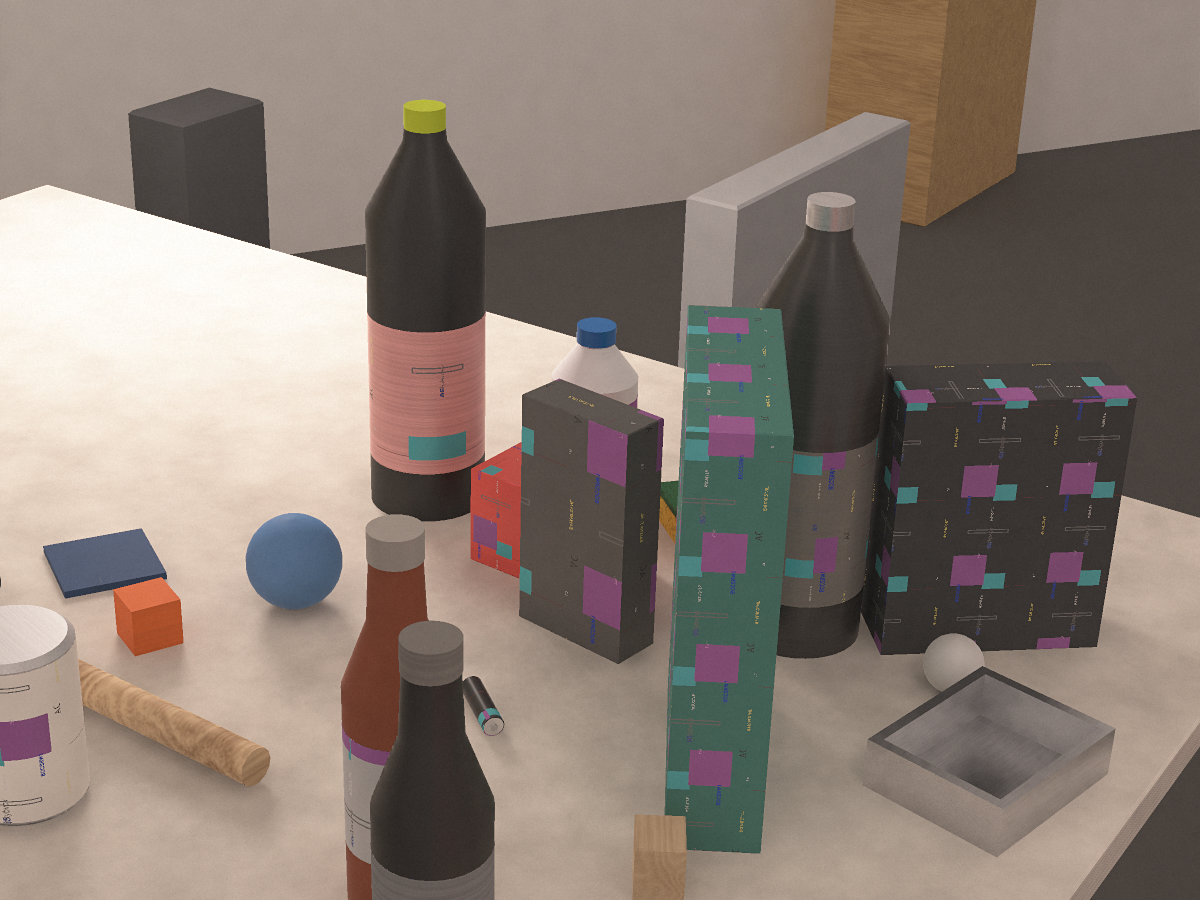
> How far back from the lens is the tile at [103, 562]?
approximately 1.43 m
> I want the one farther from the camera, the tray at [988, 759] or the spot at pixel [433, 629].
the tray at [988, 759]
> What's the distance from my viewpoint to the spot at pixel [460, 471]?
approximately 1.50 m
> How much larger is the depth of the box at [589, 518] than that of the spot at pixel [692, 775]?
approximately 0.18 m
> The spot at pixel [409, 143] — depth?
approximately 1.41 m
